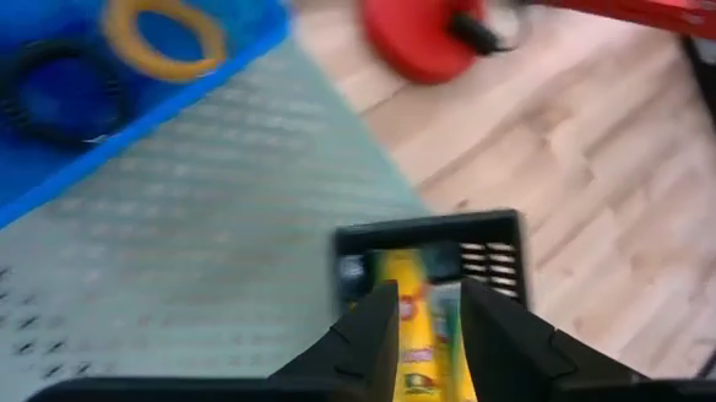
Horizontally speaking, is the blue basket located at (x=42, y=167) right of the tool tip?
no
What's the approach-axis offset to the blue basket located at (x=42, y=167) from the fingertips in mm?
approx. 204 mm
